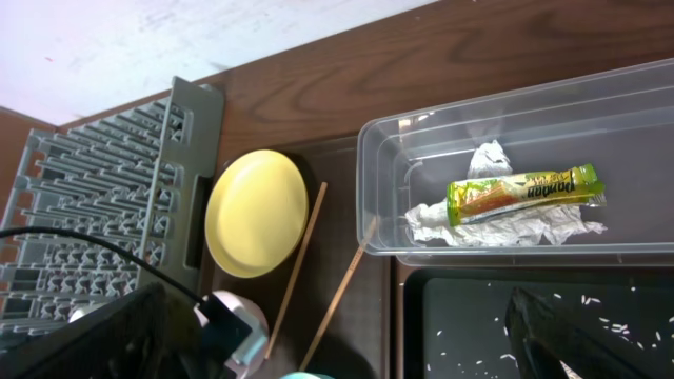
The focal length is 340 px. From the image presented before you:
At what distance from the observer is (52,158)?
2.493ft

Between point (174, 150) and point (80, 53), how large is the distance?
11.77 inches

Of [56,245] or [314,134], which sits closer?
[314,134]

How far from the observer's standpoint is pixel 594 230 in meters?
0.307

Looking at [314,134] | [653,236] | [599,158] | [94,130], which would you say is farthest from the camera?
[94,130]

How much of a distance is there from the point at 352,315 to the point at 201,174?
0.336 meters

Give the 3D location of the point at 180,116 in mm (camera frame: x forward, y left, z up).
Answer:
(544, 245, 115)

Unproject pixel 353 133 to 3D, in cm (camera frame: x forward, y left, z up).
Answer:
(47.0, -2.6, 7.5)

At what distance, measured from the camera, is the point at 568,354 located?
7.1 cm

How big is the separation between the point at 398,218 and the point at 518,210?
0.119 m

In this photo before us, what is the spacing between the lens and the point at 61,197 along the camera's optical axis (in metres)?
0.772

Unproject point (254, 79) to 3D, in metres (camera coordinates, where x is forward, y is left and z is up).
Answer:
(0.598, 0.140, 0.190)

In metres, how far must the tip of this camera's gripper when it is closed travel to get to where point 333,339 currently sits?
0.343

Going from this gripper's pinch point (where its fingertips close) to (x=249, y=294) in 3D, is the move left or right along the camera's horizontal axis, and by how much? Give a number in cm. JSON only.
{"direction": "left", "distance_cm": 12.0}

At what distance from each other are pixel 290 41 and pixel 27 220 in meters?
0.679

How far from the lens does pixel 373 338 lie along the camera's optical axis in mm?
384

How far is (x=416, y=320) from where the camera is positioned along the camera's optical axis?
36.9 cm

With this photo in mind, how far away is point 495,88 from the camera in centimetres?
39.4

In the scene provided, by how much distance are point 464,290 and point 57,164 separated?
0.878 m

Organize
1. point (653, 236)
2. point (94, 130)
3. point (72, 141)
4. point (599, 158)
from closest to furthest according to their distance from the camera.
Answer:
point (653, 236) → point (599, 158) → point (94, 130) → point (72, 141)

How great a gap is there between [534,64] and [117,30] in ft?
2.015

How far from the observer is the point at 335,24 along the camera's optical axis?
20.05 inches

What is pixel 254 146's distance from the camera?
556 millimetres

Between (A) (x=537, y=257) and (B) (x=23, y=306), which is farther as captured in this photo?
(B) (x=23, y=306)

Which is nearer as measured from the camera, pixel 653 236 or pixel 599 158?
pixel 653 236

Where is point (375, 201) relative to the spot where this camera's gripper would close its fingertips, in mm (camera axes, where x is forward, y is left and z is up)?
(246, -41, 21)

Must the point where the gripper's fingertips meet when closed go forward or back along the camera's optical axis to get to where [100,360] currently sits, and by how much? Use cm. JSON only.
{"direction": "back", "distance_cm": 2.5}
